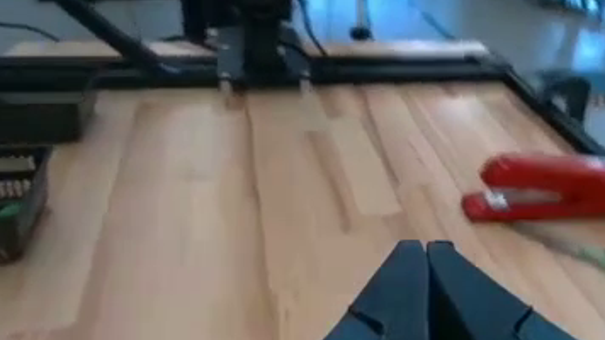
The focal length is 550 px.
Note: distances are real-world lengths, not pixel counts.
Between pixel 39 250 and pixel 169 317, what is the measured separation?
0.139m

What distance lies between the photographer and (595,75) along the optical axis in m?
2.986

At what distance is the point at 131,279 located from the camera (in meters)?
0.455

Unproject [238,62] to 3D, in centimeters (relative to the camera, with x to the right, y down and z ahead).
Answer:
(-8.4, -14.7, 77.0)

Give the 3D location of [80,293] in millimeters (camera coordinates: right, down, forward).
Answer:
(-165, 93, 442)

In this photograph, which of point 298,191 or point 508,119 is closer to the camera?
point 298,191

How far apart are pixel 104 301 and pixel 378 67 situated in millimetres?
523

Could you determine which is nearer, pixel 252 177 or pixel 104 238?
pixel 104 238

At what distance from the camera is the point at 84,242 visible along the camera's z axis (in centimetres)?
49.3

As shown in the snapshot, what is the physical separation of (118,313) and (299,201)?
0.195m

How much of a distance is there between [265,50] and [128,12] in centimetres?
43.2

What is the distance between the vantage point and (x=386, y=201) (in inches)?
21.58

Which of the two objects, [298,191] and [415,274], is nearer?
[415,274]

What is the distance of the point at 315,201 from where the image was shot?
0.547 metres

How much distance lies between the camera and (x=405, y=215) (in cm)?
52.9

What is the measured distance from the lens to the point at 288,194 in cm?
55.5

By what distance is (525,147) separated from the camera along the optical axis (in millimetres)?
651

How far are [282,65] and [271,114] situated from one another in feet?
0.311

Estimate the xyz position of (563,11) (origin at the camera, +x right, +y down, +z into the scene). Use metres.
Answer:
(2.014, -1.230, 4.024)

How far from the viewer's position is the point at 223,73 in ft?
2.448

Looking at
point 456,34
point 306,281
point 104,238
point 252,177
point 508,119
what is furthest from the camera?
point 456,34

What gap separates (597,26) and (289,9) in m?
3.764

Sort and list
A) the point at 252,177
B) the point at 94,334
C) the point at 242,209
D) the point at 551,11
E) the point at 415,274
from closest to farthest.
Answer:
the point at 415,274, the point at 94,334, the point at 242,209, the point at 252,177, the point at 551,11
